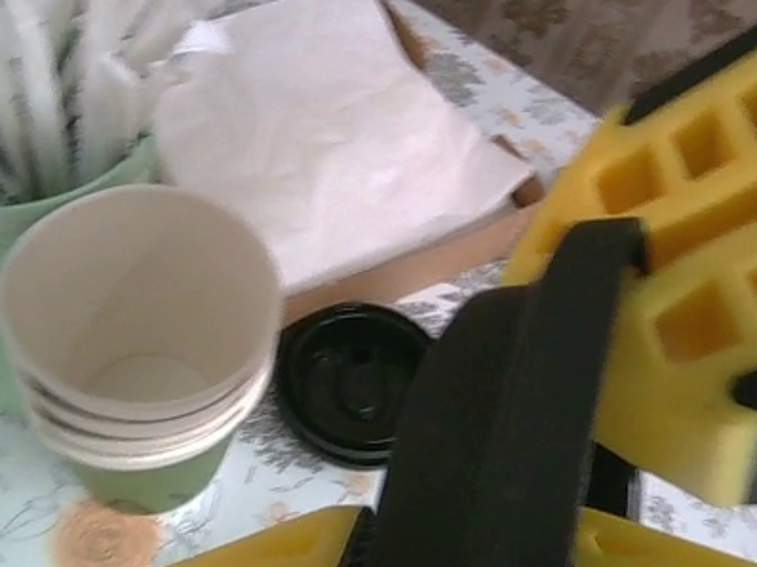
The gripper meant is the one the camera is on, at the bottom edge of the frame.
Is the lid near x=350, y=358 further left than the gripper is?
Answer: Yes.
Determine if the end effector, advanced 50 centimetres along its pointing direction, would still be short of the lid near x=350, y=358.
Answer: No.
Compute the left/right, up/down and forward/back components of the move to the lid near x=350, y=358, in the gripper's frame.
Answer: Left 5.4 centimetres; down 15.0 centimetres; forward 27.6 centimetres.
